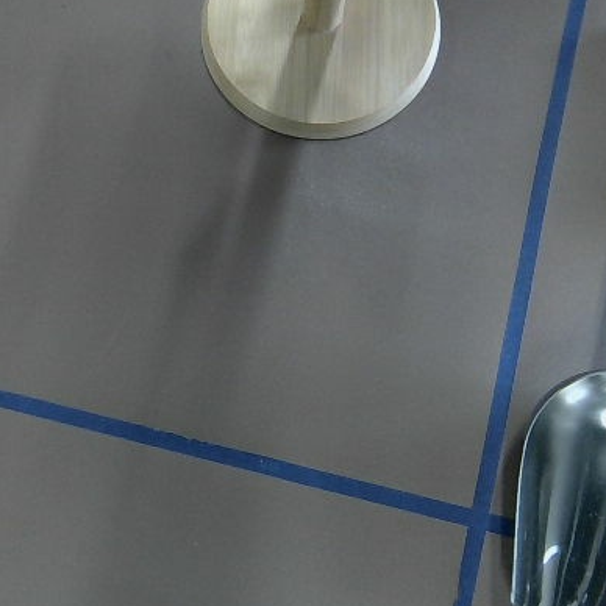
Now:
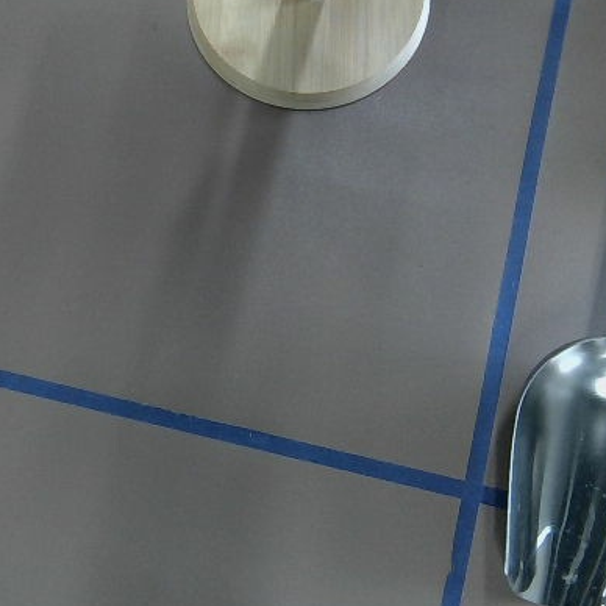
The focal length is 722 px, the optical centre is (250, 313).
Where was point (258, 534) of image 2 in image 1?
[268, 560]
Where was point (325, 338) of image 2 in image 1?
[335, 365]
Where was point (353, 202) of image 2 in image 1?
[364, 231]
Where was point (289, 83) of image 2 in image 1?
[302, 113]
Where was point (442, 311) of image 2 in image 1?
[451, 340]
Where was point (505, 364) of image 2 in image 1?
[512, 393]
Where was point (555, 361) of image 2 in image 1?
[562, 393]
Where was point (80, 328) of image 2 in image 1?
[94, 353]
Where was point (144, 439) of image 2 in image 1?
[156, 464]
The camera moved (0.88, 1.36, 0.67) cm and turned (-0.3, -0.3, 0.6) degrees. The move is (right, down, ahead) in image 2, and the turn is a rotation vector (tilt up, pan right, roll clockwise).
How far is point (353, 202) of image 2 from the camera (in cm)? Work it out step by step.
In image 1: (364, 231)
Lens distortion: small
With the camera's turn undone = (364, 231) rotated by (0.3, 0.3, -0.6) degrees = (367, 226)
Disparity in y = 226 - 202 = 24 px
Pixels from centre = 226 - 313 = -87 px
Depth = (focal length * move down - pixels from centre * move ahead) / disparity = (722 * 1.36 - (-87) * 0.67) / 24 = (981.92 - (-58.29)) / 24 = 1040.21 / 24 = 43.3 cm
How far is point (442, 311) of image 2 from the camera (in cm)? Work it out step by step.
In image 1: (451, 340)
Lens distortion: small
With the camera's turn undone = (451, 340) rotated by (0.3, 0.3, -0.6) degrees = (455, 334)
Disparity in y = 334 - 311 = 23 px
Pixels from centre = 334 - 313 = 21 px
Depth = (focal length * move down - pixels from centre * move ahead) / disparity = (722 * 1.36 - 21 * 0.67) / 23 = (981.92 - 14.07) / 23 = 967.85 / 23 = 42.1 cm
